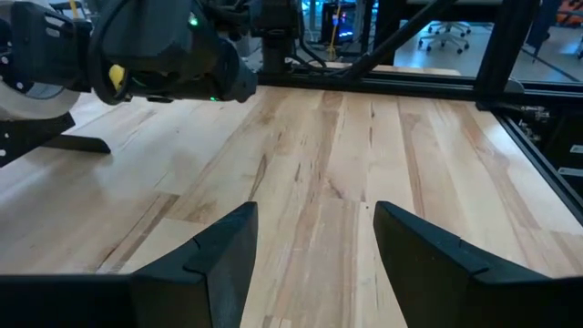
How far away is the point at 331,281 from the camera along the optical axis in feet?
0.692

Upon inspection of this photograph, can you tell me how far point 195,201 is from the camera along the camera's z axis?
28.4 cm

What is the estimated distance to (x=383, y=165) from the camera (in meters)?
0.333

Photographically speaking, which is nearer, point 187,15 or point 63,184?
point 187,15

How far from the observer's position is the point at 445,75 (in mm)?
533

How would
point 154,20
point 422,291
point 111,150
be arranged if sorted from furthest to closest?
point 111,150 > point 154,20 > point 422,291

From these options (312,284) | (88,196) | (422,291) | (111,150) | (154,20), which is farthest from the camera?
(111,150)

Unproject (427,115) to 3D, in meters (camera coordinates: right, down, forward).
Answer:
(0.201, -0.078, 0.442)

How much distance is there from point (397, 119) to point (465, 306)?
0.399 m

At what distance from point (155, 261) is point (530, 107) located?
1.910ft

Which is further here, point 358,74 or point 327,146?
point 358,74

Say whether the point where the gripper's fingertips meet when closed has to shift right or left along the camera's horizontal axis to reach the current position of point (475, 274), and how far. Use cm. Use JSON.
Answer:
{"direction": "right", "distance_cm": 2.6}

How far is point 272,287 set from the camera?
207 millimetres

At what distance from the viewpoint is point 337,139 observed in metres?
0.382

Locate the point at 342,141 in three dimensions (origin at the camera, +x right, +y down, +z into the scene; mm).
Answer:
(61, -32, 378)

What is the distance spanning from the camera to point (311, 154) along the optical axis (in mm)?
353

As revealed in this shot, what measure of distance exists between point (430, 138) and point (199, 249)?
1.232ft

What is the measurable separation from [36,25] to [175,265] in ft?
0.800

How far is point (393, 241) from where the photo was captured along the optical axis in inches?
3.66

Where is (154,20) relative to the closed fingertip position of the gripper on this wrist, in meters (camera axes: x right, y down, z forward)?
(-0.097, -0.110, 0.072)

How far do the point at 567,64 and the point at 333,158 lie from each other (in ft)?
12.932

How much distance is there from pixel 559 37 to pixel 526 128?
185.75 inches

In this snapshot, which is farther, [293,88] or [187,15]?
[293,88]

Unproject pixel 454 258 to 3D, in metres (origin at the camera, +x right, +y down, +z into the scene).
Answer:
(0.036, 0.020, 0.065)

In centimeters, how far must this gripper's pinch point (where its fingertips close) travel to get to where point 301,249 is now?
13.4

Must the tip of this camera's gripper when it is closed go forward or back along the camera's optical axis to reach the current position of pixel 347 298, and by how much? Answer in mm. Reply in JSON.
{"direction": "forward", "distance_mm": 90}

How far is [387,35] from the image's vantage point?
99.1 cm
